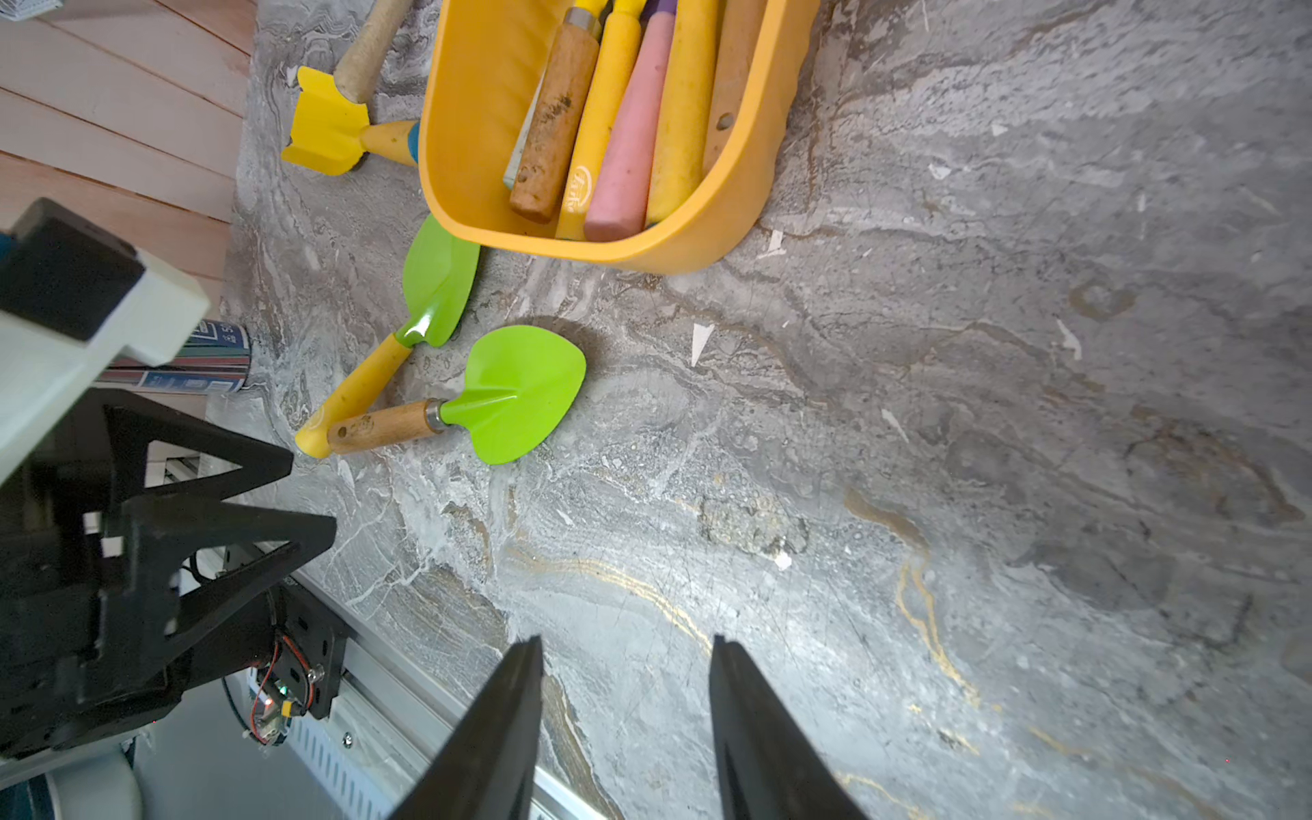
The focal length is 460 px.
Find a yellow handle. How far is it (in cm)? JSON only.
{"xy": [357, 391], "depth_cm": 31.2}
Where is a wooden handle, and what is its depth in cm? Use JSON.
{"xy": [357, 72], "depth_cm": 30.3}
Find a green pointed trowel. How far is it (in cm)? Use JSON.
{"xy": [526, 368], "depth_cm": 25.6}
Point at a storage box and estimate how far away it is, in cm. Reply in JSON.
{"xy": [494, 35], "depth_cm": 22.8}
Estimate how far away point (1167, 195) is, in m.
0.14
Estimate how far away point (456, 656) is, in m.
0.29
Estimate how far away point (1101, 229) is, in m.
0.14
